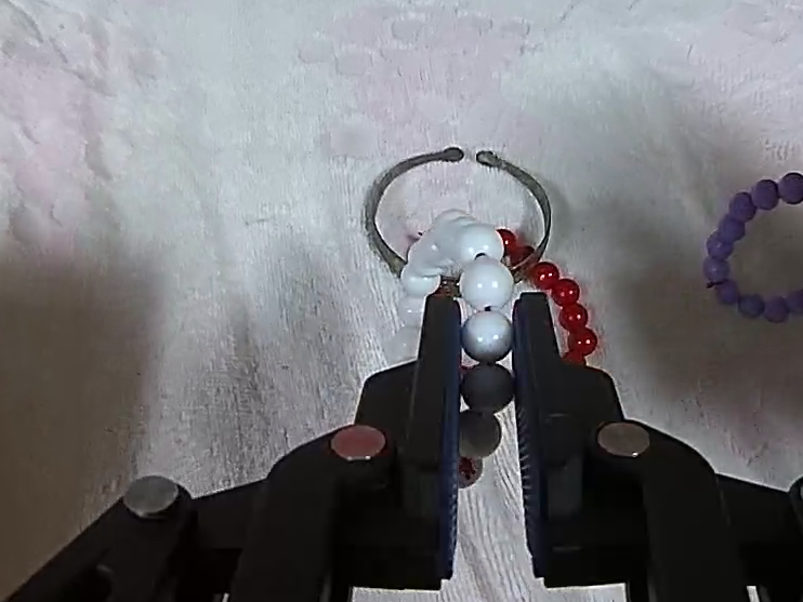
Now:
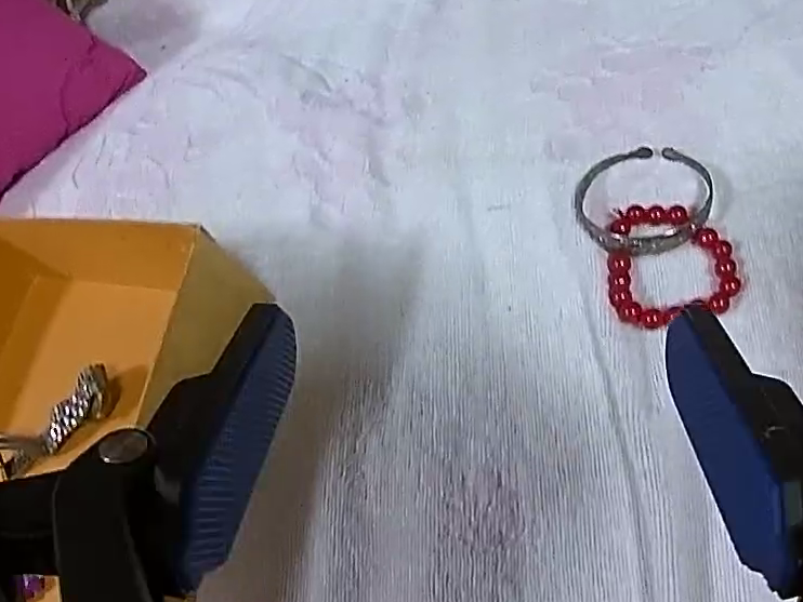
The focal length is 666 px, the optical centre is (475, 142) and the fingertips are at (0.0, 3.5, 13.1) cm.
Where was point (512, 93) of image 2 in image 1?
[274, 61]
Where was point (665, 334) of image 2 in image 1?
[510, 411]
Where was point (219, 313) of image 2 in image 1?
out of view
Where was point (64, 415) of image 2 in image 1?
out of view
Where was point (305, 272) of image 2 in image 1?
[6, 308]
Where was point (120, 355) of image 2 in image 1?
out of view
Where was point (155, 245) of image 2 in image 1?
out of view
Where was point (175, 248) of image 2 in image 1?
out of view
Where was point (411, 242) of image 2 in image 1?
[144, 267]
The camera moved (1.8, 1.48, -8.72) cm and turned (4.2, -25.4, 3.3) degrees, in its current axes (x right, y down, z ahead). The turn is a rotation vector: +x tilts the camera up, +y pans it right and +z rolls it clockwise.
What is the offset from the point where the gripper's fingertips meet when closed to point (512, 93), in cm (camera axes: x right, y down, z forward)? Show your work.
Match in image 1: (274, 61)
Lens distortion: too large to triangulate
Estimated depth ≈ 37.2 cm
Right of the camera = (x − centre x) × depth ÷ focal length = (512 − 475) × 37.2 ÷ 666 = 2.1 cm
Down from the camera = (y − centre y) × depth ÷ focal length = (93 − 142) × 37.2 ÷ 666 = -2.7 cm
Offset = (right, down, depth) − fingertips = (2.1, -2.7, 37.2) − (0.0, 3.5, 13.1) = (2.1, -6.2, 24.1) cm
Is that point where the fingertips would close? no
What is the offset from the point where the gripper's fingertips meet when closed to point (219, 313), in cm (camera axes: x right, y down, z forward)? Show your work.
Match in image 1: out of view, so can't triangulate
Estimated depth ≈ 25.5 cm
Right of the camera ≈ -10.6 cm
Down from the camera ≈ 7.1 cm
Offset = (right, down, depth) − fingertips = (-10.6, 7.1, 25.5) − (0.0, 3.5, 13.1) = (-10.6, 3.6, 12.4) cm
Is that point where the fingertips would close? no
